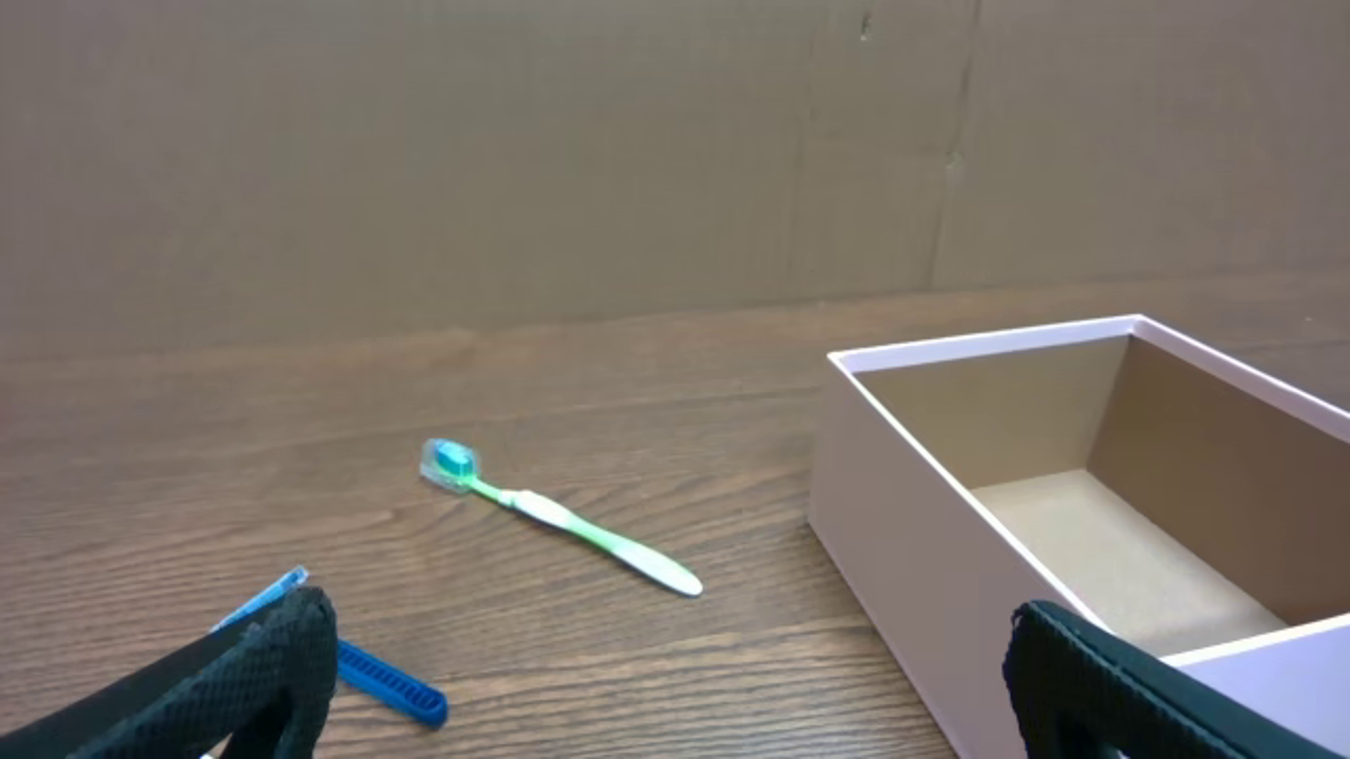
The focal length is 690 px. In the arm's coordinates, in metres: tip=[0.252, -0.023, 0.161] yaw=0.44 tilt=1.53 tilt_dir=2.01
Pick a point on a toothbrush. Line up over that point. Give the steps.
Toothbrush: at (448, 456)
Where the gripper would land: below the picture
Offset right in the picture ~ -0.131 m
Offset up in the picture ~ 0.257 m
Picture right, in the arm's axes = (cos(yaw), sin(yaw)) = (cos(0.44), sin(0.44)) = (0.905, 0.426)
Picture up, in the arm's axes = (-sin(yaw), cos(yaw)) = (-0.426, 0.905)
Move = offset right * picture right + offset up * picture up = -0.131 * (0.905, 0.426) + 0.257 * (-0.426, 0.905) = (-0.228, 0.177) m
Target = tip + move = (0.252, -0.023) + (-0.228, 0.177) = (0.024, 0.154) m
Length of the move = sqrt((-0.228)**2 + 0.177**2) = 0.289 m
Lined up before moving (within 0.02 m)? 0.289 >= 0.02, so no
